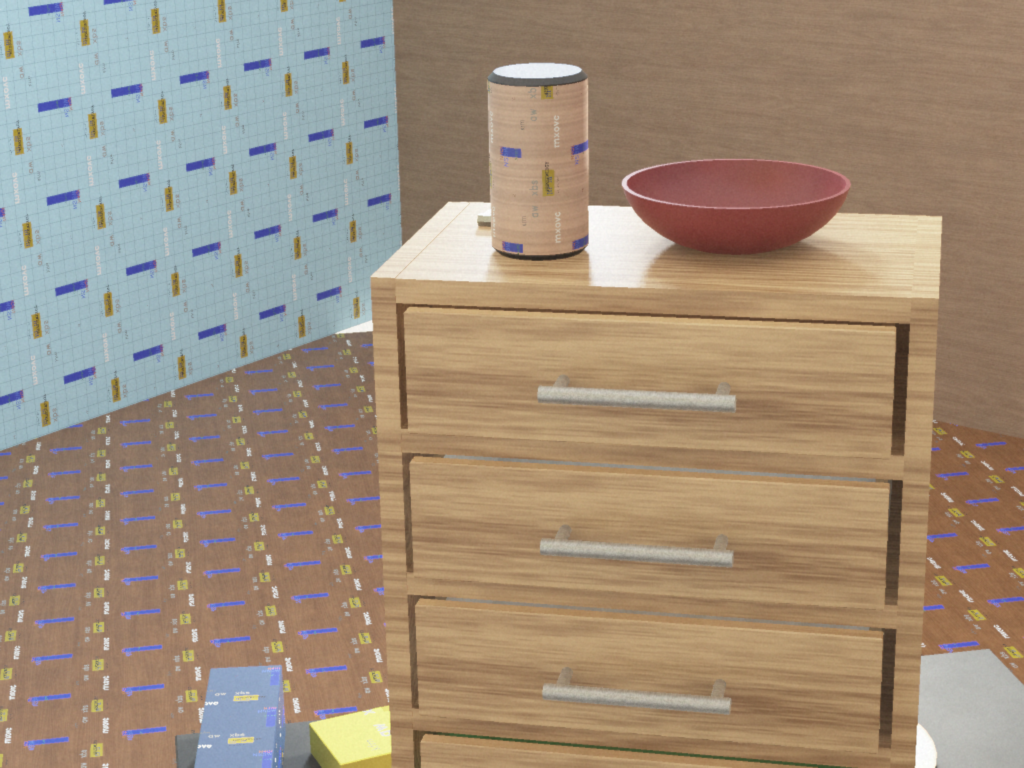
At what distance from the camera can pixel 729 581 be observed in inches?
51.07

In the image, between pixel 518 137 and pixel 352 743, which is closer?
pixel 518 137

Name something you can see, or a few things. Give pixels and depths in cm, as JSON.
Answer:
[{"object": "box", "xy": [353, 740], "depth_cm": 174.9}, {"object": "can", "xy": [538, 161], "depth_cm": 130.2}]

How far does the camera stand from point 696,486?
128.1 cm

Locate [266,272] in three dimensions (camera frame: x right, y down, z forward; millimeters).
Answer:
(-735, -334, 5977)

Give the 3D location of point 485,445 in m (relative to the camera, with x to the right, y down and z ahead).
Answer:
(-0.017, 0.041, 1.316)

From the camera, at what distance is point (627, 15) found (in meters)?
5.666

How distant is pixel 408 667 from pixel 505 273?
0.945ft

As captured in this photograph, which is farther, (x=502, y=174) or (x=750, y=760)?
(x=750, y=760)

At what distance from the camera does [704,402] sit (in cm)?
122.5

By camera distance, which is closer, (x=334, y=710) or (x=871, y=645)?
(x=871, y=645)

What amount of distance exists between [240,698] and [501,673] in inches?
18.28

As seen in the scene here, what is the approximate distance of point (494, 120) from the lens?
1311 mm

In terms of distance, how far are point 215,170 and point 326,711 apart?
230.5cm

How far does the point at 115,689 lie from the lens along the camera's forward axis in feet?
13.024

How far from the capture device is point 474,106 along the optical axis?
610.5 cm

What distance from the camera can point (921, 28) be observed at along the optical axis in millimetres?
5112

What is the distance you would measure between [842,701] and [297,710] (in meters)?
2.674
